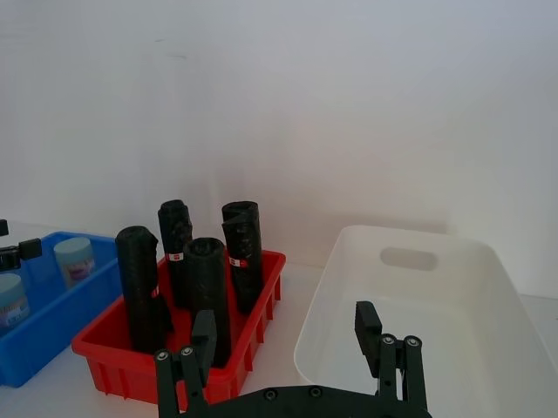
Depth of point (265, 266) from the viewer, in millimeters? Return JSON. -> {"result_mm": 510}
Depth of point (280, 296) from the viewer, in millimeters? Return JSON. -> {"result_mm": 521}
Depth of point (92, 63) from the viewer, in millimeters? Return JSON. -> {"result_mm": 593}
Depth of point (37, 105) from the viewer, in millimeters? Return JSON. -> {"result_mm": 659}
